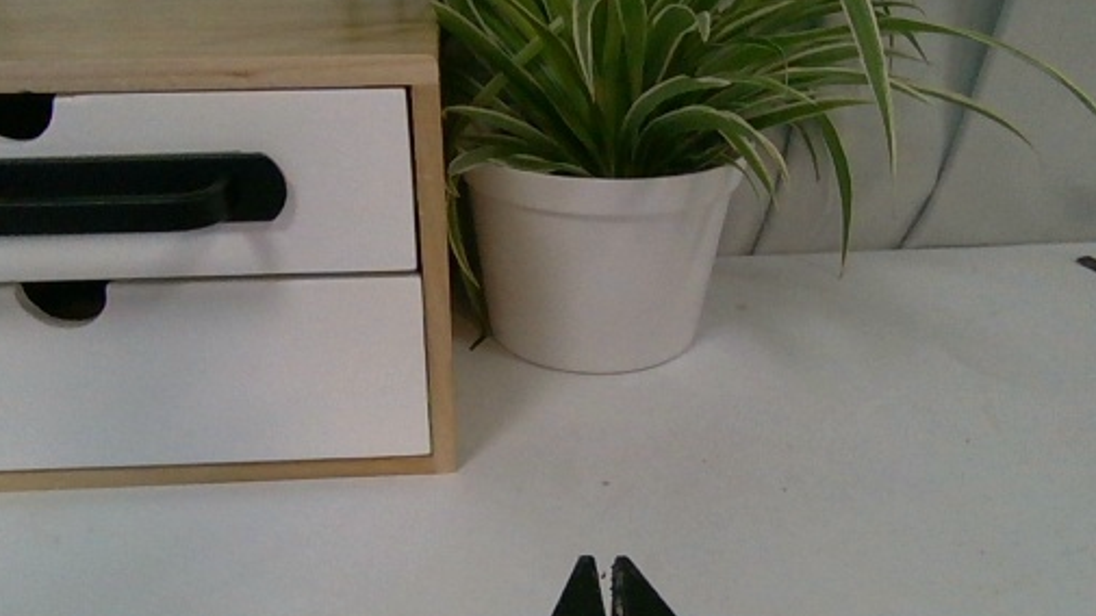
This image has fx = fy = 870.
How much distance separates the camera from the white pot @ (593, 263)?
about 0.49 meters

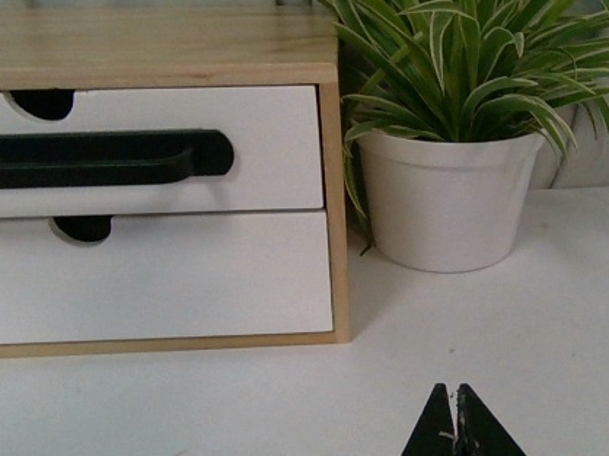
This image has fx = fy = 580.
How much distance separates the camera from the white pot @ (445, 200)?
about 0.49 meters

